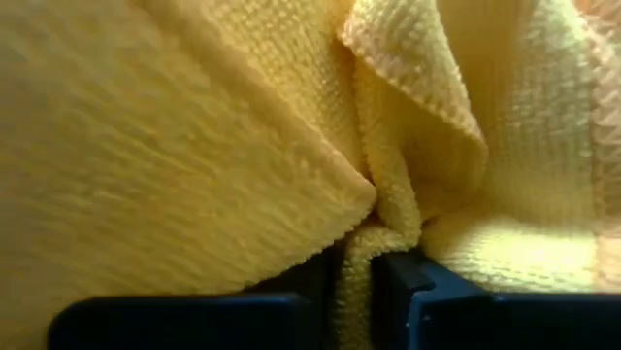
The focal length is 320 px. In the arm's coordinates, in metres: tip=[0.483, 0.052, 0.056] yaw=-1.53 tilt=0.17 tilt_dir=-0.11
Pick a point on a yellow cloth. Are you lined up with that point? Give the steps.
Yellow cloth: at (218, 124)
Spot straight below the gripper: (346, 229)
Gap right in the picture ≈ -0.028 m
Gap up in the picture ≈ 0.037 m
Picture right, in the arm's axes = (cos(yaw), sin(yaw)) = (cos(-1.53), sin(-1.53)) = (0.041, -0.999)
Picture up, in the arm's axes = (-sin(yaw), cos(yaw)) = (0.999, 0.041)
Move = gap right × picture right + gap up × picture up = -0.028 × (0.041, -0.999) + 0.037 × (0.999, 0.041) = (0.036, 0.029) m
Goal = tip + move = (0.483, 0.052) + (0.036, 0.029) = (0.519, 0.081) m
Length of the move = √(0.036² + 0.029²) = 0.046 m
Lined up (within 0.02 m)? 0.046 ≥ 0.02, so no
